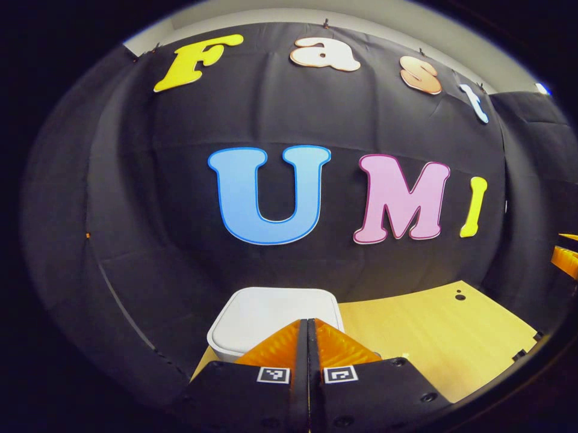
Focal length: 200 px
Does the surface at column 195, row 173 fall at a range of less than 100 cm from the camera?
Yes.
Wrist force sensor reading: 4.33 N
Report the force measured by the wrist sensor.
The wrist sensor measures a force of 4.33 N.
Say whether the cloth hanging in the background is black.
Yes, it is black.
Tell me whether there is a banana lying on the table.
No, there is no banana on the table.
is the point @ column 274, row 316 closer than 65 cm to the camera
Yes.
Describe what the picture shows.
A fisheye view shows a gripper with orange fingers in front of a wooden table holding a white rounded object, with colorful letters on a black cloth backdrop behind it.
